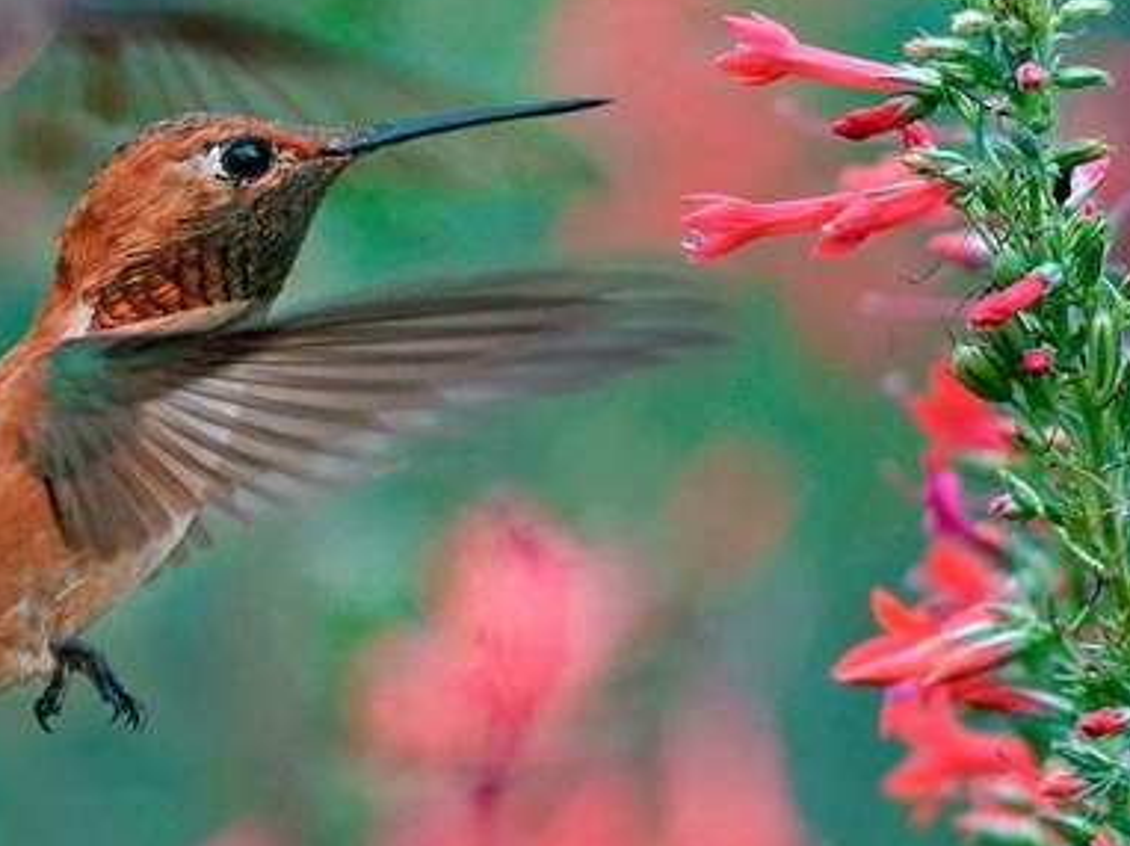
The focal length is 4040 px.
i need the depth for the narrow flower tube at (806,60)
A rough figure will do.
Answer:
11 in
